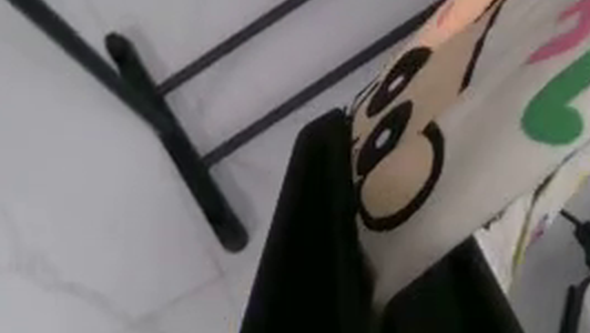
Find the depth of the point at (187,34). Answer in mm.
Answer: 1129mm
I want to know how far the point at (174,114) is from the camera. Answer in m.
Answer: 1.094m
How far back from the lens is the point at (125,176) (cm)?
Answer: 108.6cm
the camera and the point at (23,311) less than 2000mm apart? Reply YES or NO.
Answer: YES
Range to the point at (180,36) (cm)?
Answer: 113.2cm
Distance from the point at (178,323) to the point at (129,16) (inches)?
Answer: 19.4in
